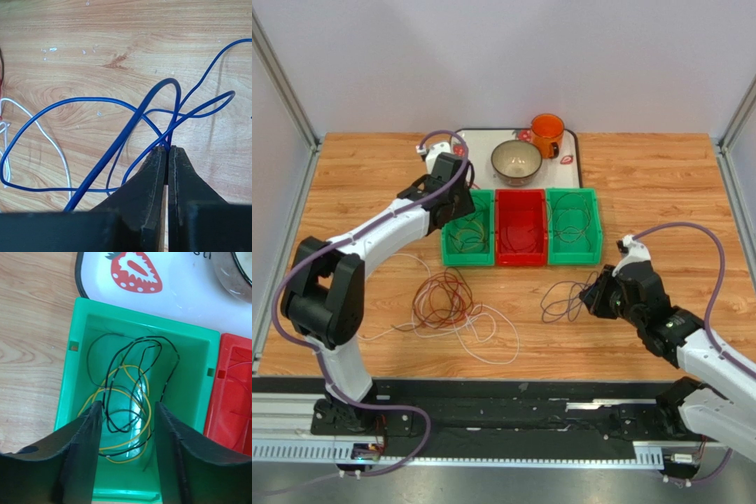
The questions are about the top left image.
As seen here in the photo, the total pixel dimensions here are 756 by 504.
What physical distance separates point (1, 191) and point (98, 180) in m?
0.133

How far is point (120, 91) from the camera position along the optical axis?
0.844ft

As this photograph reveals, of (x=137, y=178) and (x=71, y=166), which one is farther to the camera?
(x=71, y=166)

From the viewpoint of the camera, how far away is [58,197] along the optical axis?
304mm

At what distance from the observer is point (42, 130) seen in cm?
31.1

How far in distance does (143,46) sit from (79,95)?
74 millimetres

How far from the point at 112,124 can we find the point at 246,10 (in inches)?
5.22

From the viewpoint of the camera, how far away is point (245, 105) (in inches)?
7.83

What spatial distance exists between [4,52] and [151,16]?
0.176 metres

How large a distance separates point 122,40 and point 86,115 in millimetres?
70

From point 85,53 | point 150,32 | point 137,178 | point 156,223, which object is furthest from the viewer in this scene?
point 85,53

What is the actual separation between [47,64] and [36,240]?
0.938 feet

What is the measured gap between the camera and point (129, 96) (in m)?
0.252

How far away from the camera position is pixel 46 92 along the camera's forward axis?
0.307 m

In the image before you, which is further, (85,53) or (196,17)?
(85,53)

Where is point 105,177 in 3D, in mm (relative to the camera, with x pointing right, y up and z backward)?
(-16, -42, -270)

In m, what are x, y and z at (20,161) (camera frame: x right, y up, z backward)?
(-0.102, -0.035, -0.333)

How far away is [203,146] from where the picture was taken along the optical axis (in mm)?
217

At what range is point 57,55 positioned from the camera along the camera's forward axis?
29.6 cm

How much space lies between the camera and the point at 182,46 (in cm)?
22.3

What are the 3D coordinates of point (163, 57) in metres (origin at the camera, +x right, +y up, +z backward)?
(0.028, 0.050, -0.233)

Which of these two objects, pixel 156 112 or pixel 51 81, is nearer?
pixel 156 112

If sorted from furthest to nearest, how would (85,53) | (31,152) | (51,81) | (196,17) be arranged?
(31,152) → (51,81) → (85,53) → (196,17)
